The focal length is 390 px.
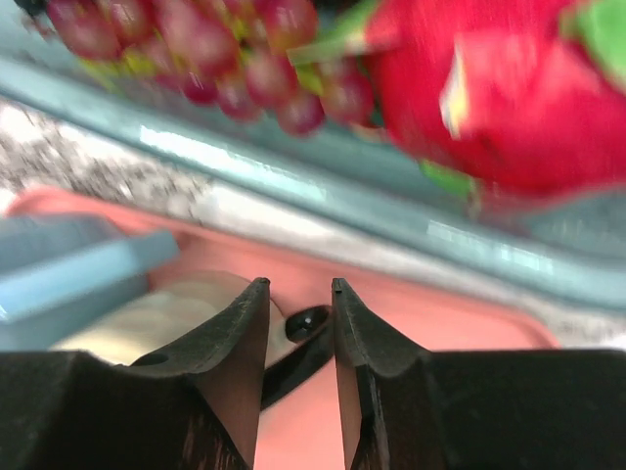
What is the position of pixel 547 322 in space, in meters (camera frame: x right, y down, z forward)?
(0.111, 0.041, 0.183)

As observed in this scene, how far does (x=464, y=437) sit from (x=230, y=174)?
0.097 meters

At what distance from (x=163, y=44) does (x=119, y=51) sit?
27mm

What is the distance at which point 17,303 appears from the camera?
133 millimetres

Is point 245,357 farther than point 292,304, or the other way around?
point 292,304

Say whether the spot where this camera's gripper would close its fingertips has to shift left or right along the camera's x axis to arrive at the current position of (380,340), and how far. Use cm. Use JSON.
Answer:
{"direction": "right", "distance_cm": 2.1}

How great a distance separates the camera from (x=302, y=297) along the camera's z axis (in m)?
0.199

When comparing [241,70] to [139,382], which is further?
[241,70]

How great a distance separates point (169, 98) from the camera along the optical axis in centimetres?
14.8

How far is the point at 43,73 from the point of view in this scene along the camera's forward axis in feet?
0.389

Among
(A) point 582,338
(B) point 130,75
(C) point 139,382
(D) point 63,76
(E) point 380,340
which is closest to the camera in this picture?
(C) point 139,382

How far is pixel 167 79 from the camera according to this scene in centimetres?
14.5

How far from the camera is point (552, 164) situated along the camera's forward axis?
10.3 cm

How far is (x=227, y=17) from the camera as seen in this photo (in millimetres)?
130

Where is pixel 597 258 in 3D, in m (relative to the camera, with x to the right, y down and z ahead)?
(0.130, 0.010, 0.176)

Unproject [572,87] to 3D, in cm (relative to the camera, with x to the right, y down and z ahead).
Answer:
(6.1, -3.5, 8.9)

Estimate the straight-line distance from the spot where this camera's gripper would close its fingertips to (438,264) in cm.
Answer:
7.7

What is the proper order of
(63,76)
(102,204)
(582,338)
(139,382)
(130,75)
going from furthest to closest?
(102,204) → (582,338) → (130,75) → (63,76) → (139,382)

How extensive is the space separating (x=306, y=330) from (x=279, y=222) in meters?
0.057

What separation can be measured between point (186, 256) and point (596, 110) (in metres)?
0.184

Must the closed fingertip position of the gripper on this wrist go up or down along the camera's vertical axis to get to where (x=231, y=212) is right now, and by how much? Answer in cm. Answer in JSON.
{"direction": "up", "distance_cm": 3.2}

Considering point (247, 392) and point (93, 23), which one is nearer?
point (247, 392)

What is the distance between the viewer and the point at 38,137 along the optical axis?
0.710ft

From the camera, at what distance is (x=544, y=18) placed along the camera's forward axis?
0.087 metres

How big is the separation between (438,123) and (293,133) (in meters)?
0.052

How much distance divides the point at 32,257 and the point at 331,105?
13.1cm

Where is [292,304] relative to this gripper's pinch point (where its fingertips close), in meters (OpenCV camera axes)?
(-0.006, 0.015, 0.051)
